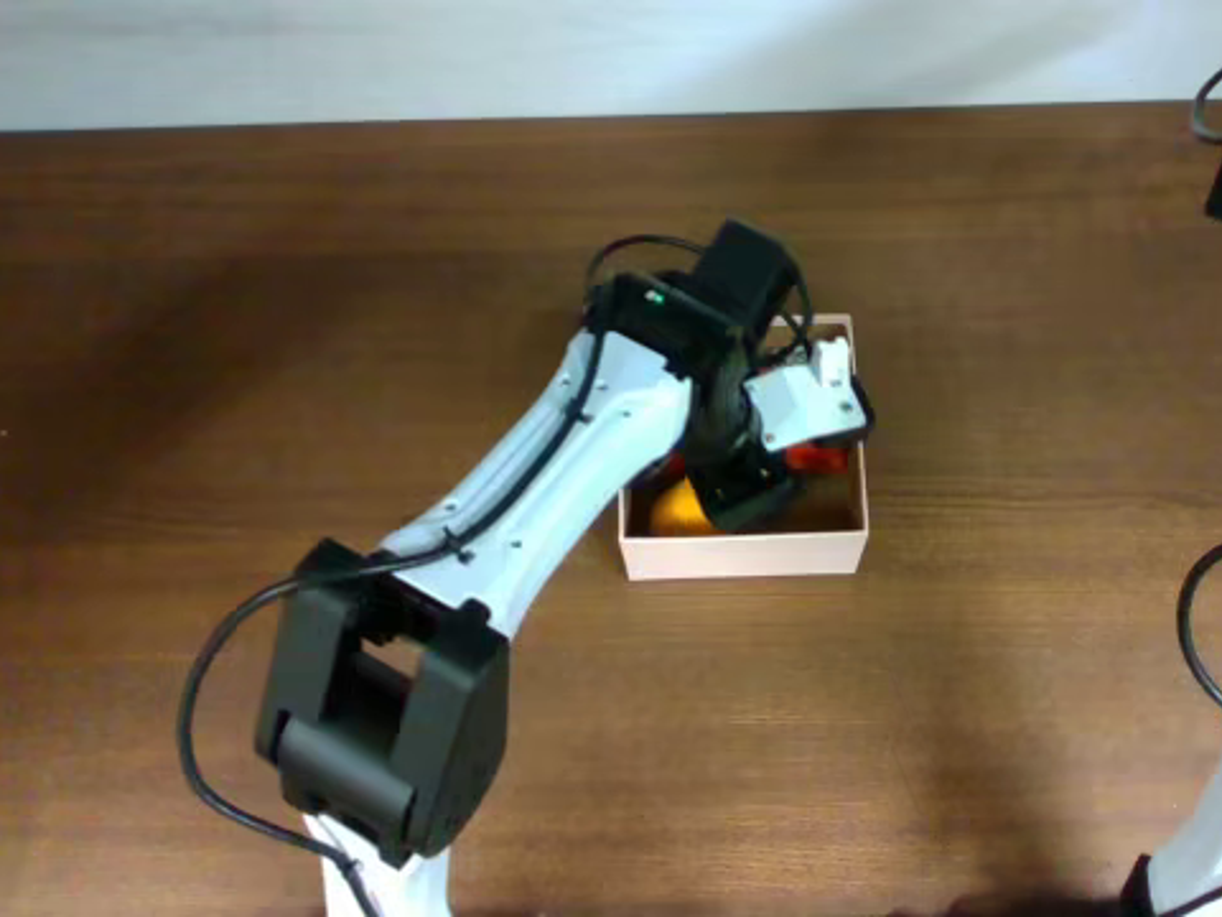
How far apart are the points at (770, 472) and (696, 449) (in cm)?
6.1
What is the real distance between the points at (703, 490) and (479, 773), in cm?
29.3
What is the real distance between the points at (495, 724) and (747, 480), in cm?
29.8
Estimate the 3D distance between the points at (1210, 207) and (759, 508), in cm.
35.1
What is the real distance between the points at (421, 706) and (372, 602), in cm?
6.2
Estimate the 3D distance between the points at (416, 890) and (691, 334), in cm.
31.5
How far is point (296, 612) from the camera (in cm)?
47.3
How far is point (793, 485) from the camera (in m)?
0.75
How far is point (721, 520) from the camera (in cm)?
75.5
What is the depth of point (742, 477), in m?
0.76
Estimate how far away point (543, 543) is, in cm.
51.3
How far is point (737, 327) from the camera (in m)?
0.62
